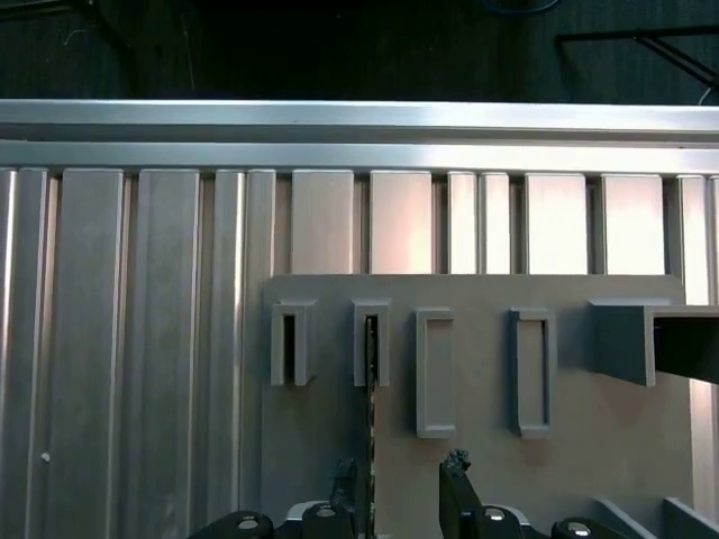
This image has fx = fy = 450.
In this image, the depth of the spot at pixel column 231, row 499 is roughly 0.22 m.
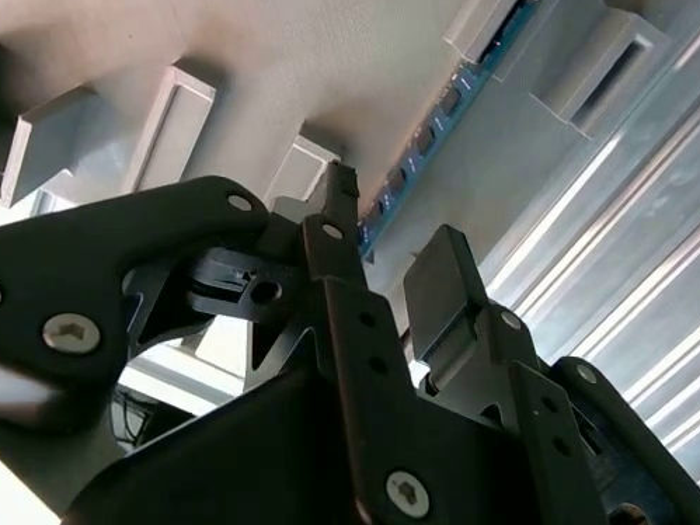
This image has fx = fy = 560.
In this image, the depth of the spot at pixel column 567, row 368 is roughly 0.12 m.
